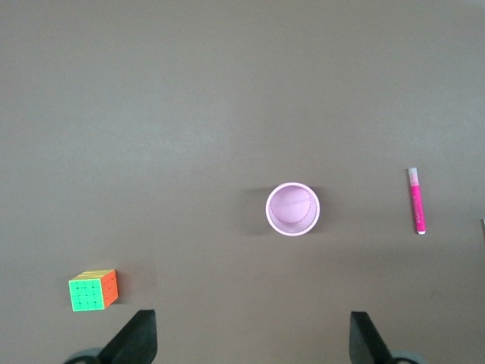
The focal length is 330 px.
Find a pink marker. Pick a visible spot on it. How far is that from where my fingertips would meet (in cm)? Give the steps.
Where the fingertips would meet: pixel (253, 332), depth ≈ 16.4 cm
Pink marker: pixel (414, 179), depth ≈ 63.9 cm
Forward = object depth − fingertip depth = 63.9 − 16.4 = 47.5 cm
Right of the fingertips ≈ 28.2 cm
Down from the fingertips ≈ -11.8 cm
Straight-line distance = √(forward² + right² + down²) = √(47.5² + 28.2² + (-11.8)²) = 56.5 cm
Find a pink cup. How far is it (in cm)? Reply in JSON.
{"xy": [293, 208], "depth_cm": 64.5}
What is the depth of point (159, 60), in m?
0.61
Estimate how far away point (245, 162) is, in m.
0.64
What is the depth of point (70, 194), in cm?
64.3
